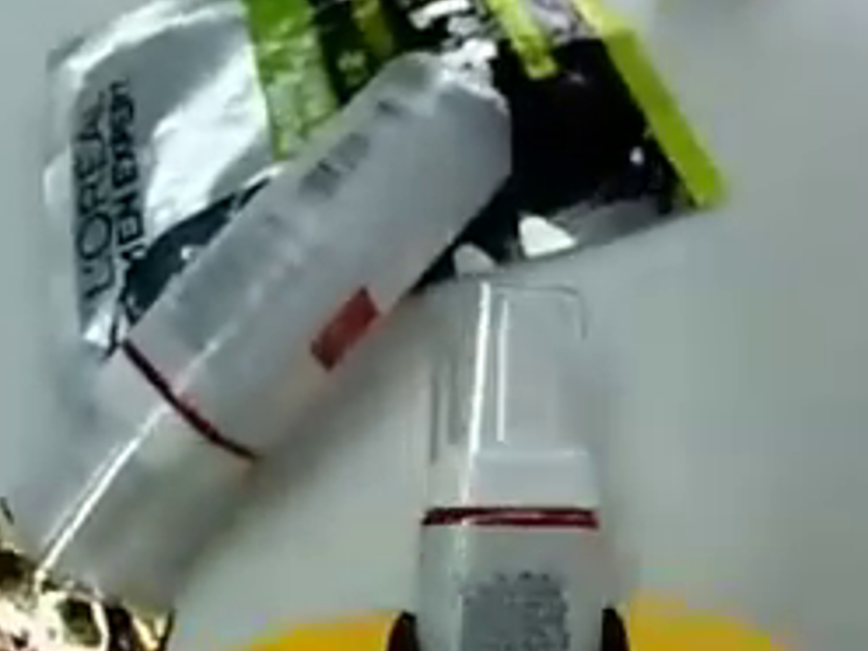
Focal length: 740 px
### If the robot picked up the white bottle at (323, 253), which horizontal direction would it need to carry it to reach the small bottle at (512, 586)?
right

### Please say whether the white bottle at (323, 253) is too wide for gripper fingers that open to 2.9 inches.
No

### On screen, must the white bottle at (323, 253) move down or up to reach the small bottle at (512, 586)?
down

